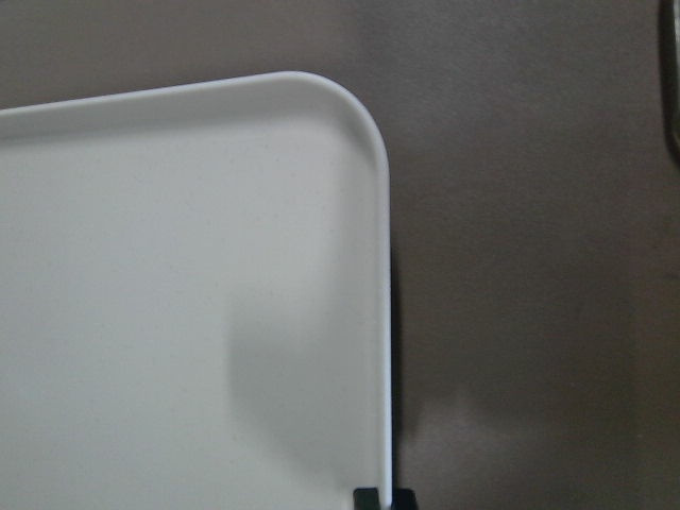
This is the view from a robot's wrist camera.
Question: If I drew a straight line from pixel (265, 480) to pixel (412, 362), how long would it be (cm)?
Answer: 7.4 centimetres.

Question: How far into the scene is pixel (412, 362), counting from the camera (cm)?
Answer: 18.9 centimetres.

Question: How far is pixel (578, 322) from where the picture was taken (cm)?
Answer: 17.4 centimetres.

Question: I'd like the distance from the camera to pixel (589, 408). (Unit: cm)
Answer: 17.4 centimetres.

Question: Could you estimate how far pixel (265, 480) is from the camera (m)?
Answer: 0.193 metres.

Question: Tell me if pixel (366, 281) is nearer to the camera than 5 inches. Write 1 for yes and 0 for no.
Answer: 0

